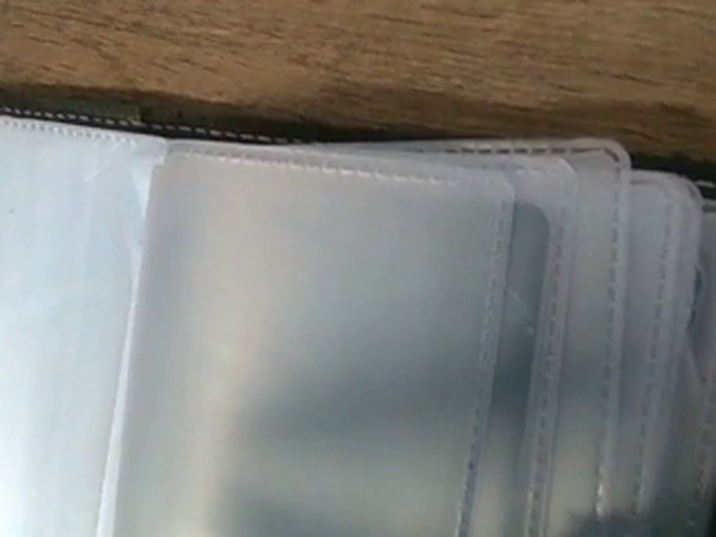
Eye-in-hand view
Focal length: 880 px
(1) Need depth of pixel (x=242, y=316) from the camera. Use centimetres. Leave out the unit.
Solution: 11.2
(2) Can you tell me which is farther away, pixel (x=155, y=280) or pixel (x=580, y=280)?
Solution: pixel (x=155, y=280)
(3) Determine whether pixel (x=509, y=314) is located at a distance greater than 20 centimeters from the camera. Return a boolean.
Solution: False
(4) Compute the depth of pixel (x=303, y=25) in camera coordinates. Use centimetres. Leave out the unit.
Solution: 12.9
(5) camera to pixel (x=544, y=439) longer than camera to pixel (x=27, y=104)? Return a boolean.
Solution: False
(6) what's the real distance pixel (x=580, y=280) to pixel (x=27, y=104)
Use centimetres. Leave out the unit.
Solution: 11.0
